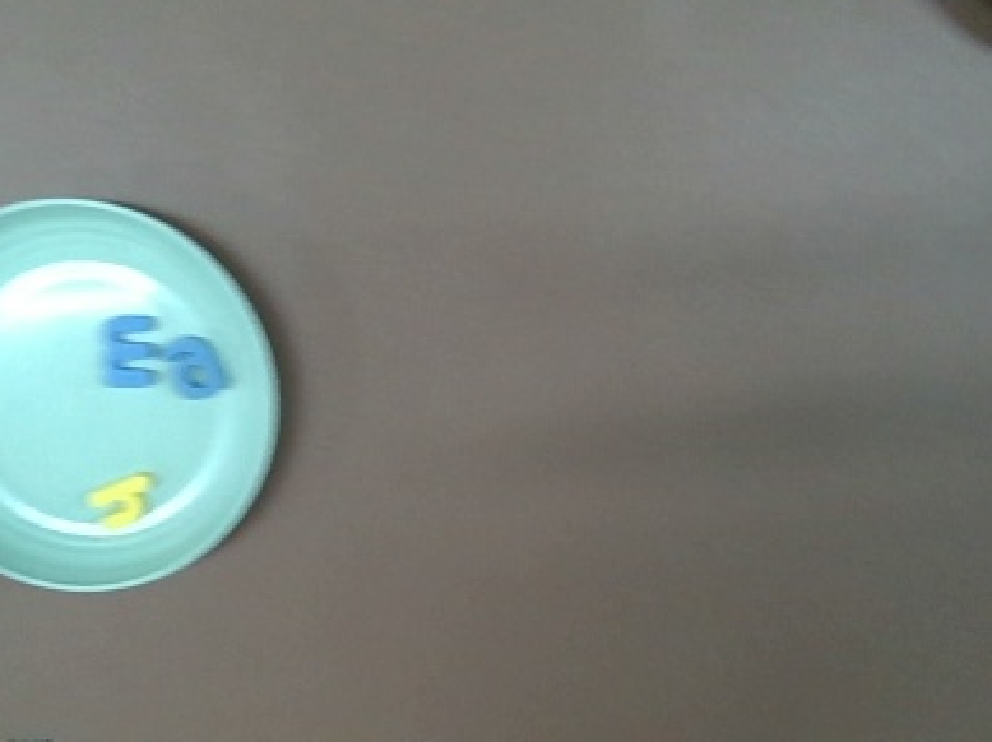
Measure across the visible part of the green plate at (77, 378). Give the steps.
True size ≈ 19.9 cm
Opposite edges: (73, 200), (73, 587)
Apparent size = 587 − 200 = 387 px
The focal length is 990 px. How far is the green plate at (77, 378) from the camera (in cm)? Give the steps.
Distance = focal length × true size ÷ apparent size = 990 × 19.9 ÷ 387 = 50.9 cm
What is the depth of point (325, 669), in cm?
55.3
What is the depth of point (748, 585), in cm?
54.9
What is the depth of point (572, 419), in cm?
52.8
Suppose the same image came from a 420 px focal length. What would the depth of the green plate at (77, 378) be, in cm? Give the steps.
Distance = focal length × true size ÷ apparent size = 420 × 19.9 ÷ 387 = 21.6 cm
